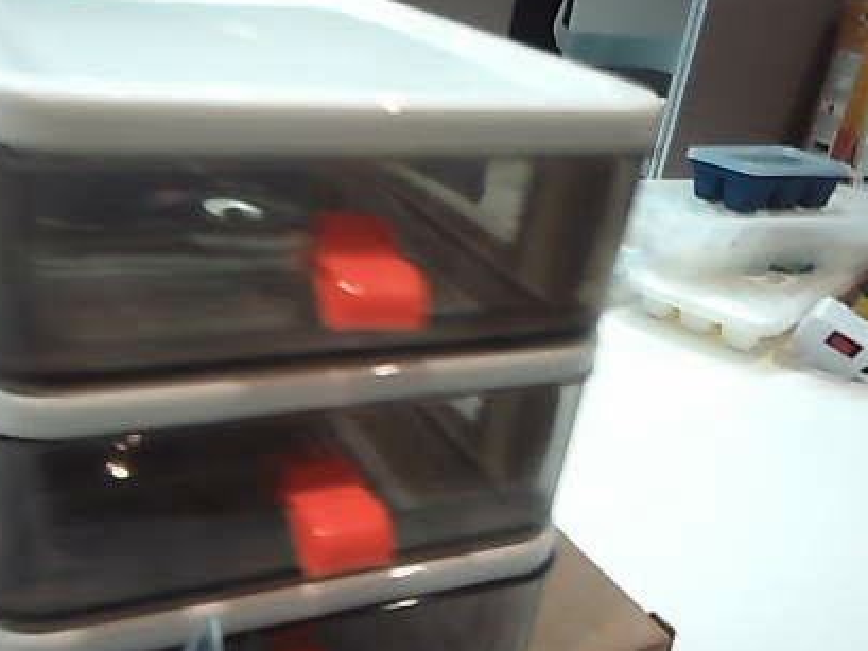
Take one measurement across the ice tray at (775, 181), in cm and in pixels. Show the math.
Physical span ≈ 12.2 cm
Edge pixels: (692, 179), (847, 179)
Apparent span = 847 - 692 = 155 px
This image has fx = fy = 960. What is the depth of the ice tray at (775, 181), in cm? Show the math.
Distance = focal length × physical span / apparent span = 960 × 12.2 / 155 = 75.6 cm
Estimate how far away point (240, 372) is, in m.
0.185
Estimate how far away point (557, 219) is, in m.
0.205
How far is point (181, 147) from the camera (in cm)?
16.1
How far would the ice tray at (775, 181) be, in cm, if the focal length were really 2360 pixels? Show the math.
Distance = focal length × physical span / apparent span = 2360 × 12.2 / 155 = 185.8 cm
